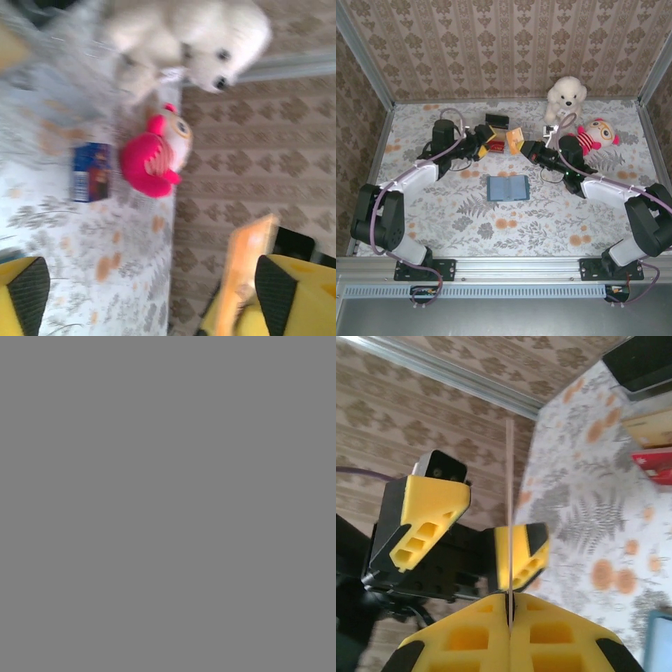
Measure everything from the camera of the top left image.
Prompt: sideways and vertical correction to aim the gripper at the thin orange rectangular card near (246, 270)?
Response: Right by 52 mm; down by 42 mm

Prompt: What is the lateral distance, with direction, from the gripper tips to the small blue box near (92, 171)?
Response: Left by 69 mm

Prompt: The small blue box near (92, 171) — how far ahead of the fingertips along the approach axis?
Response: 227 mm

Prompt: Please report the distance between the lens and the thin orange rectangular card near (246, 270).
Response: 147 mm

